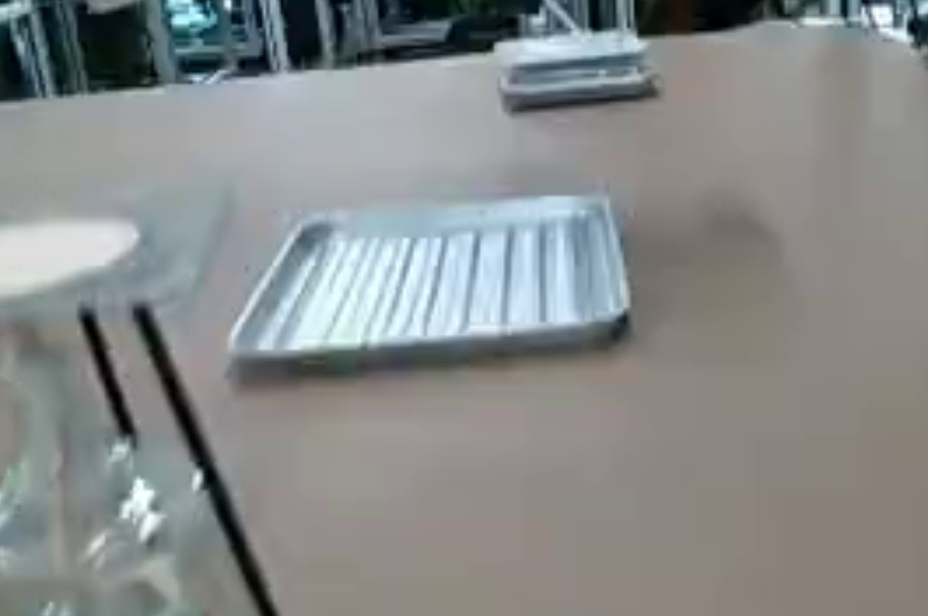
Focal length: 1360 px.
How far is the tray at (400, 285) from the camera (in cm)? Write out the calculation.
Real size ~ 20.1 cm
Edges: (248, 299), (625, 266)
Size in pixels = sqrt((625 - 248)**2 + (299 - 266)**2) = 378 px
Distance from the camera = focal length * real size / size in pixels = 1360 * 20.1 / 378 = 72.3 cm
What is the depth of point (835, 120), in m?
1.10
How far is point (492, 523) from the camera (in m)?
0.49
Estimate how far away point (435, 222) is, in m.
0.85
